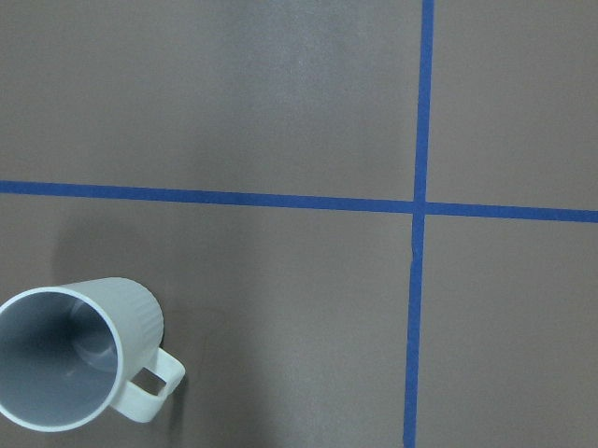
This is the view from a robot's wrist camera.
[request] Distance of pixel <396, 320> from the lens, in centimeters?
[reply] ~35.4cm
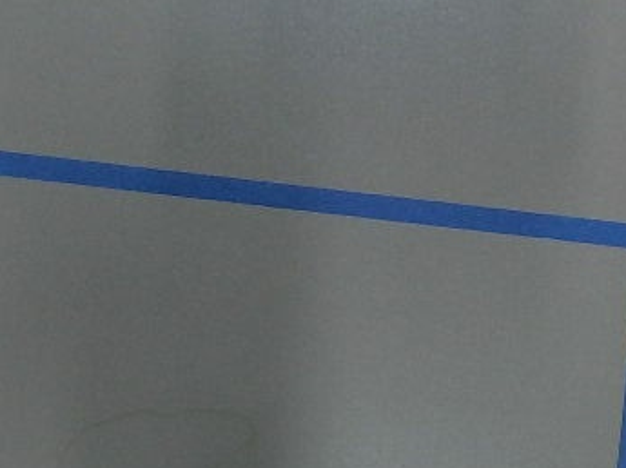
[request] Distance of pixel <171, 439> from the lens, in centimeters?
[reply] ~34.5cm
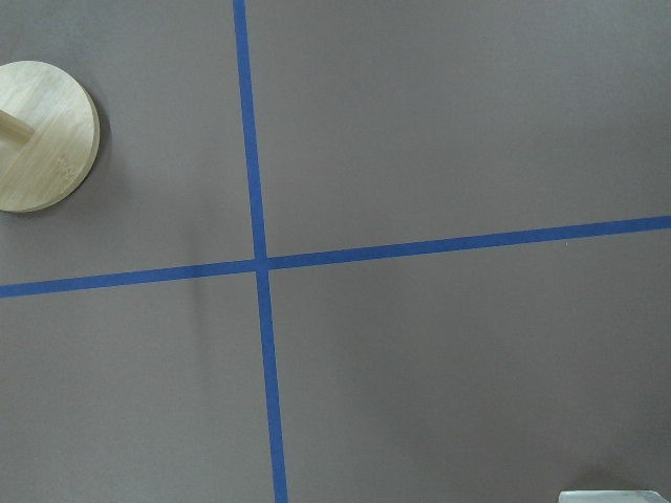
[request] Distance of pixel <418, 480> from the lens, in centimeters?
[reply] ~37.2cm
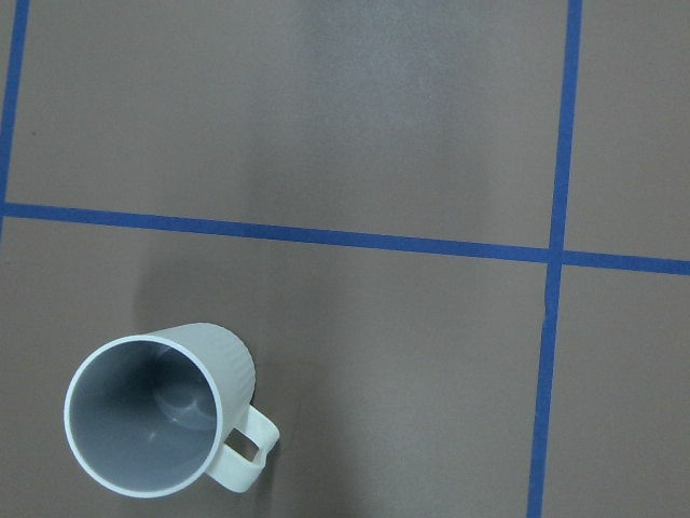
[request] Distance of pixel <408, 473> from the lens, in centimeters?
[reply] ~35.0cm
